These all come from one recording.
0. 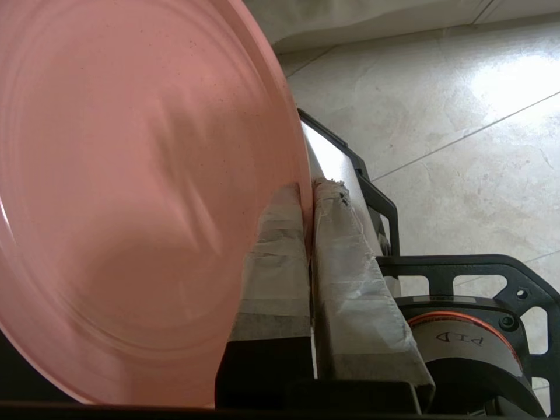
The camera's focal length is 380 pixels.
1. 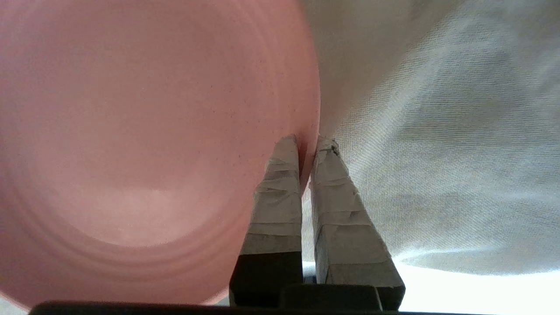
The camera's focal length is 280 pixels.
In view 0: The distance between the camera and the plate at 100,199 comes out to 19.0 centimeters.
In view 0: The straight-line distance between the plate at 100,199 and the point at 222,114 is 8.4 centimeters.
